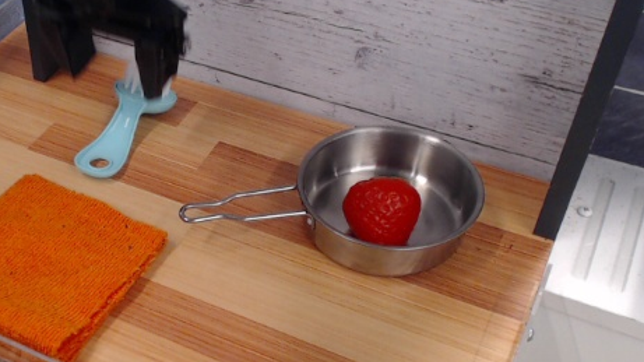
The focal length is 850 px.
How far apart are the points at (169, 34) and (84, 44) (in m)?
0.075
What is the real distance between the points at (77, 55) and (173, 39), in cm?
7.9
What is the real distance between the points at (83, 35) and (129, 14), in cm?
6.6
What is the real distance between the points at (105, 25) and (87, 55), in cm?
5.0
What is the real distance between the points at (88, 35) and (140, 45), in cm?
6.6
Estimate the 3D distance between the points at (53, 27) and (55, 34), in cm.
0.6
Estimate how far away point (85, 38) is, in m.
0.532
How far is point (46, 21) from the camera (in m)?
0.501
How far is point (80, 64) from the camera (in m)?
0.537
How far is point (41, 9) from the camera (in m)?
0.499
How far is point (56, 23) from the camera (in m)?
0.498
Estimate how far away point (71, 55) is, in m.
0.524
